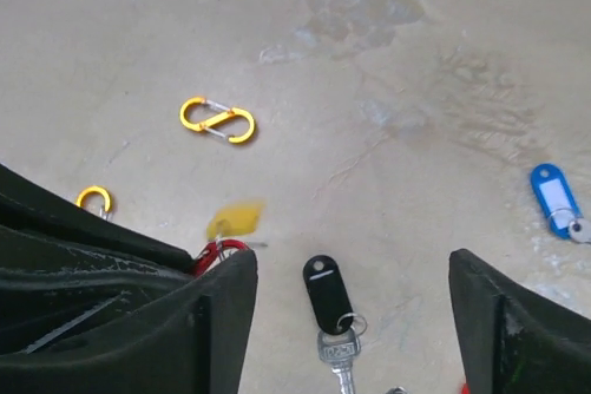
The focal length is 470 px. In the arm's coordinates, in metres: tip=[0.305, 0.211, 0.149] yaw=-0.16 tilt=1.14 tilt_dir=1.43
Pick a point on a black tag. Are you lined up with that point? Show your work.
Black tag: pixel (330, 303)
Where the gripper would land if lowered vertically: (364, 290)
Offset right in the picture ≈ -0.020 m
Offset up in the picture ≈ -0.008 m
Picture right, in the arm's axes = (cos(yaw), sin(yaw)) = (cos(-0.16), sin(-0.16)) = (0.987, -0.159)
Picture up, in the arm's axes = (-sin(yaw), cos(yaw)) = (0.159, 0.987)
Move = offset right × picture right + offset up × picture up = -0.020 × (0.987, -0.159) + (-0.008) × (0.159, 0.987) = (-0.021, -0.005) m
Goal = tip + move = (0.305, 0.211) + (-0.021, -0.005) = (0.284, 0.206) m
Distance to move = √((-0.021)² + (-0.005)²) = 0.022 m
Lined up (within 0.02 m)? 0.022 ≥ 0.02, so no
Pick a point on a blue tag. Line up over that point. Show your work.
Blue tag: pixel (551, 186)
Where the gripper would land if lowered vertically: (364, 290)
Offset right in the picture ≈ 0.116 m
Offset up in the picture ≈ 0.061 m
Picture right, in the arm's axes = (cos(yaw), sin(yaw)) = (cos(-0.16), sin(-0.16)) = (0.987, -0.159)
Picture up, in the arm's axes = (-sin(yaw), cos(yaw)) = (0.159, 0.987)
Move = offset right × picture right + offset up × picture up = 0.116 × (0.987, -0.159) + 0.061 × (0.159, 0.987) = (0.124, 0.042) m
Goal = tip + move = (0.305, 0.211) + (0.124, 0.042) = (0.429, 0.253) m
Distance to move = √(0.124² + 0.042²) = 0.131 m
Lined up already (within 0.02 m)? 0.131 ≥ 0.02, so no
